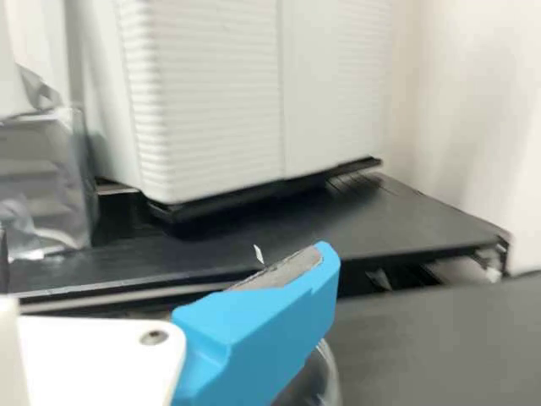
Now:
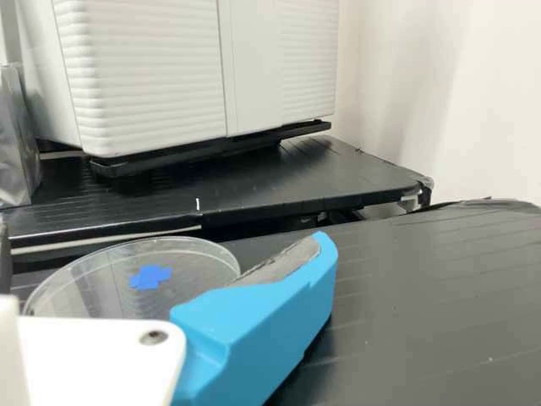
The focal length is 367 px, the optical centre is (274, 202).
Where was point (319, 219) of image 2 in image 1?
[385, 273]
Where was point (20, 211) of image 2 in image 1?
[81, 256]
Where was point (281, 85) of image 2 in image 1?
[337, 125]
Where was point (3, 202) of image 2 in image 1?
[65, 246]
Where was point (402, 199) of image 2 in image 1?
[479, 253]
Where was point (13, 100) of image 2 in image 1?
[77, 143]
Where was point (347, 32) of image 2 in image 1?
[400, 67]
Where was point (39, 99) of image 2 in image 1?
[100, 139]
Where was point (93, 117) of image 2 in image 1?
[157, 164]
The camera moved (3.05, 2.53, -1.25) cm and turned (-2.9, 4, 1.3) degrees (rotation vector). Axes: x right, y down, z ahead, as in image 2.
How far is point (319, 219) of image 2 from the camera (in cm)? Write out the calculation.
Same point in image 1: (385, 273)
Lens distortion: small
With the camera's turn undone = (385, 273) rotated by (2.9, -4, -1.3) degrees = (358, 251)
Disparity in x = 358 - 319 = 39 px
Pixels from centre = 358 - 274 = 84 px
Depth = (focal length * move right - pixels from centre * move ahead) / disparity = (367 * 3.05 - 84 * (-1.25)) / 39 = (1119.35 - (-105)) / 39 = 1224.35 / 39 = 31.4 cm
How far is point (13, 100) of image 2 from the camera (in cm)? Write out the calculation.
Same point in image 1: (77, 143)
Lens distortion: small
With the camera's turn undone = (77, 143) rotated by (2.9, -4, -1.3) degrees = (39, 126)
Disparity in x = 39 - 13 = 26 px
Pixels from centre = 39 - 274 = -235 px
Depth = (focal length * move right - pixels from centre * move ahead) / disparity = (367 * 3.05 - (-235) * (-1.25)) / 26 = (1119.35 - 293.75) / 26 = 825.6 / 26 = 31.8 cm
